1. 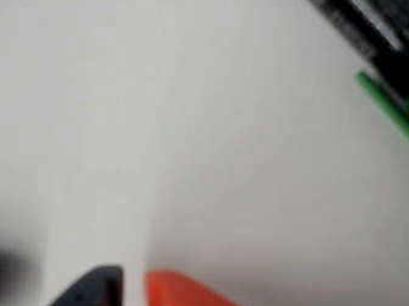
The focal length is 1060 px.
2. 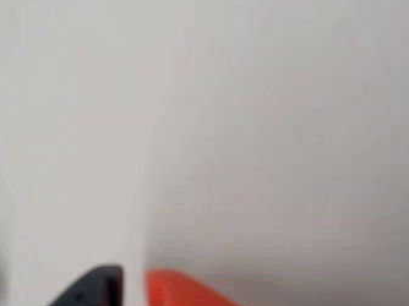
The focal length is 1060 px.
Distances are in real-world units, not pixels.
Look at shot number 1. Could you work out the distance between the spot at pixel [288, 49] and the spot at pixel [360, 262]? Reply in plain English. Somewhere around 26mm.
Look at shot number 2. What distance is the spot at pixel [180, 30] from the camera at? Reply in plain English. Somewhere near 119mm.
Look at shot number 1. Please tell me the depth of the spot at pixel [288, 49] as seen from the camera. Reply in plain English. Roughly 122mm from the viewpoint.
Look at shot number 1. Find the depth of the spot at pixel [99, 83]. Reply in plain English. Roughly 119mm from the viewpoint.
